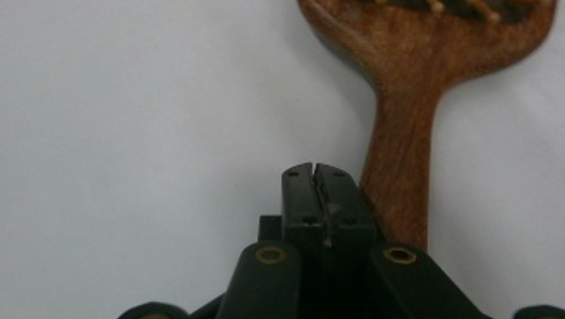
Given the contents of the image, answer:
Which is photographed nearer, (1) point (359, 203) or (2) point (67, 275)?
(1) point (359, 203)

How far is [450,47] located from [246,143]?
0.07 metres

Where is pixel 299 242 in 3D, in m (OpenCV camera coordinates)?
(0.003, 0.017, 0.076)

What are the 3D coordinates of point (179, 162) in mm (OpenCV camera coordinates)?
(-34, 1, 121)

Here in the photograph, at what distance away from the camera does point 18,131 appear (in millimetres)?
123

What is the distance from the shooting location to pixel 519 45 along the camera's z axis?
9.8cm

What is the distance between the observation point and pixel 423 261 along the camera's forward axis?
0.07 meters

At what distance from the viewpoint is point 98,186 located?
4.69 inches

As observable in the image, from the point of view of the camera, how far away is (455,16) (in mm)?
99

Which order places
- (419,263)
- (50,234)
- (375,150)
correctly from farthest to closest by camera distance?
(50,234) → (375,150) → (419,263)

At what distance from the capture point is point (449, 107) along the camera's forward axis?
0.410 feet

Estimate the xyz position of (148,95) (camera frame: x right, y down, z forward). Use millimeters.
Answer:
(-45, -22, 126)

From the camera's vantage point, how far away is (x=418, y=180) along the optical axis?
92mm

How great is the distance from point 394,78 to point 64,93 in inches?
4.20

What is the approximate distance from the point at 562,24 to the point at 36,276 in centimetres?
19.3

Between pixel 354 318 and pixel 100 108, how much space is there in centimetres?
10.3

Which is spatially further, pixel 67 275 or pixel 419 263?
pixel 67 275

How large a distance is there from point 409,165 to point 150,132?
82mm

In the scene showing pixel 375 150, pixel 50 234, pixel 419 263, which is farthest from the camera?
pixel 50 234

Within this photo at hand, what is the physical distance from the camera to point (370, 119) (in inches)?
4.83

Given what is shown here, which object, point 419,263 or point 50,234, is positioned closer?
point 419,263

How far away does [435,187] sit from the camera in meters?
0.12
